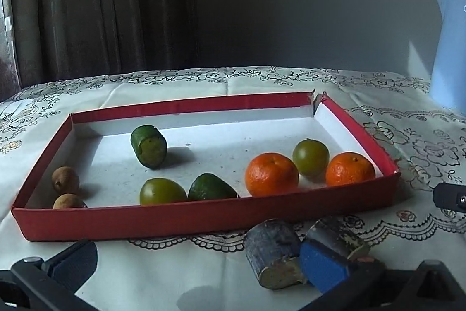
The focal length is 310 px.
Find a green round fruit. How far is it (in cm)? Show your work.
Pixel: (160, 190)
Opposite edges: (139, 192), (183, 189)
Apparent size = √((183 - 139)² + (192 - 189)²) = 44 px
True size ≈ 3.2 cm
Depth = focal length · true size / apparent size = 310 · 3.2 / 44 = 22.5 cm
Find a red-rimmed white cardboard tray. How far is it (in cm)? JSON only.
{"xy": [211, 134], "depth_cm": 34.9}
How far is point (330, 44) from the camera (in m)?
1.04
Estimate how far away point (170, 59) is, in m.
1.22
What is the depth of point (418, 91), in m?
0.50
